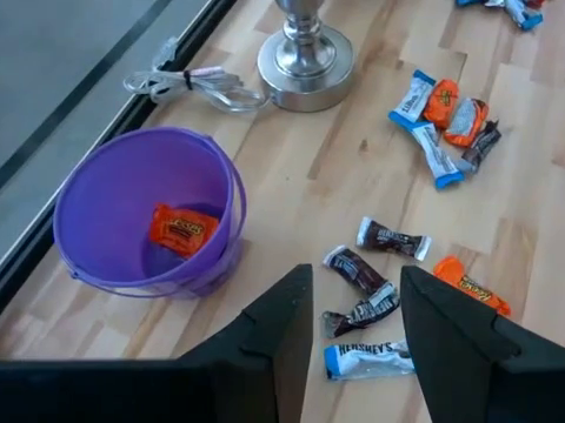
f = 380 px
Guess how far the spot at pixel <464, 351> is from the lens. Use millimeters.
Approximately 65 millimeters.
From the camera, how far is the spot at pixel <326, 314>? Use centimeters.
Approximately 36.7 centimeters.
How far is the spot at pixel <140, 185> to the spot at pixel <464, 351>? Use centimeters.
Approximately 38.1 centimeters.
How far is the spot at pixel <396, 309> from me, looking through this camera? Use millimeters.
Approximately 367 millimeters.
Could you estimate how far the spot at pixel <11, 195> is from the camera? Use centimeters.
Approximately 163.2 centimeters.
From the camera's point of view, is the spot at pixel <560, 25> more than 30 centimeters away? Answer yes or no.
Yes.
